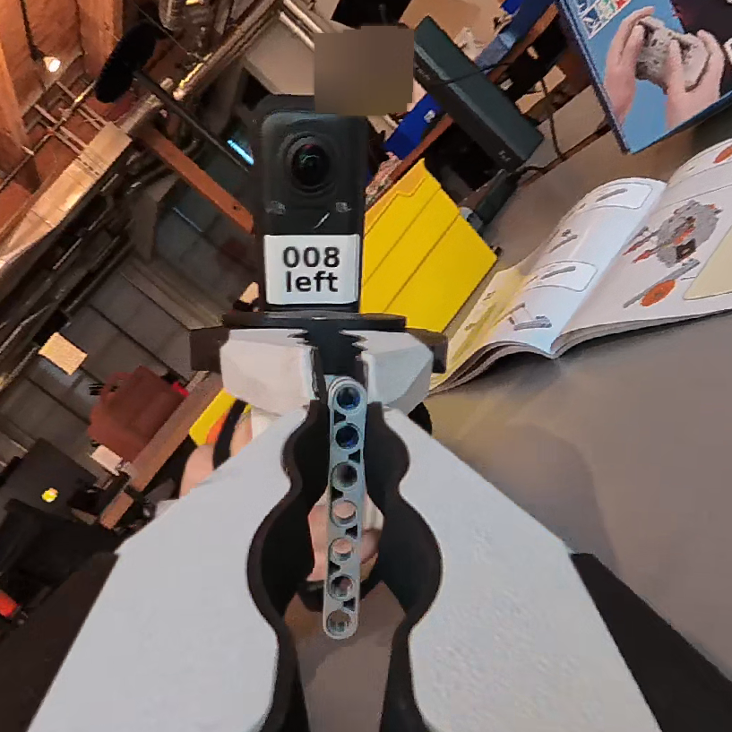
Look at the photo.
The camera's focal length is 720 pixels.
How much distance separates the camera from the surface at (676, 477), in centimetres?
about 22.8 centimetres

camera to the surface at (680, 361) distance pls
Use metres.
about 0.277 metres

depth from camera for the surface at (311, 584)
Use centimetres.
about 27.7 centimetres

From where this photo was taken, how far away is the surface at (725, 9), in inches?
about 14.4 inches

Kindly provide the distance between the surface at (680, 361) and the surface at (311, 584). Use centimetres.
about 16.5 centimetres

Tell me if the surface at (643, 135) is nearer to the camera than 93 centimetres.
yes

